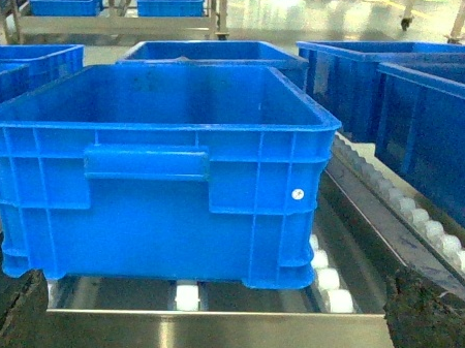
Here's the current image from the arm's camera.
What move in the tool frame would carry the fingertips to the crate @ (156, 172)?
Left by 26 mm, down by 88 mm, forward by 225 mm

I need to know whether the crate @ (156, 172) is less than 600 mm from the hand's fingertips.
Yes

